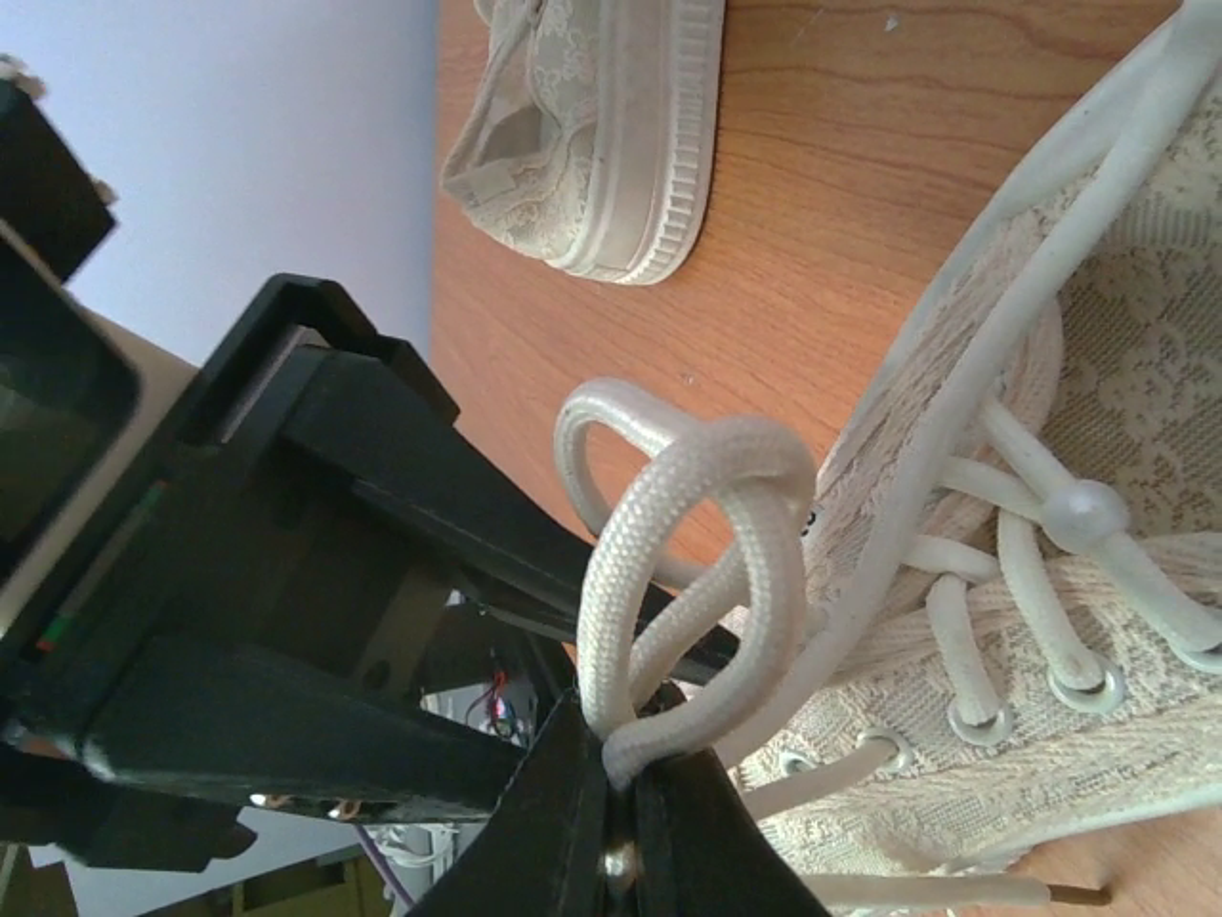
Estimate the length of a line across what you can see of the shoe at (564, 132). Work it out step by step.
True span: about 9.3 cm
Edges: (467, 125), (713, 145)
Apparent span = sqrt((713 - 467)^2 + (145 - 125)^2) = 247 px
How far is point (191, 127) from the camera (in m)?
0.606
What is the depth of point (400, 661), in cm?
15.7
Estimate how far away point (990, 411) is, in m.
0.109
